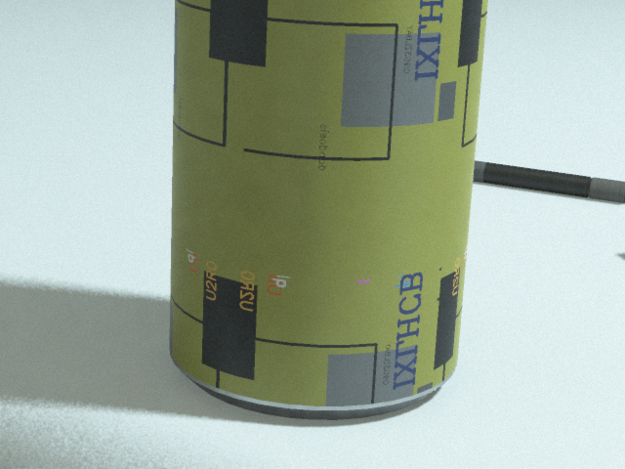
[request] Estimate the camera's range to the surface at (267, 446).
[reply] The surface at (267, 446) sits about 26.8 centimetres away.
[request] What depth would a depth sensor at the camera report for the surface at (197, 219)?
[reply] Looks like 27.6 centimetres.
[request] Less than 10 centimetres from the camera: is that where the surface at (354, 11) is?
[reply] no
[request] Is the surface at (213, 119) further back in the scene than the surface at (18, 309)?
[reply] no
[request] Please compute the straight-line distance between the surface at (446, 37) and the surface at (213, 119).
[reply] It comes to 4.9 centimetres.
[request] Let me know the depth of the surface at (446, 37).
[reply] About 26.2 centimetres.
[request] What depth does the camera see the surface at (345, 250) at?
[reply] About 26.6 centimetres from the camera.
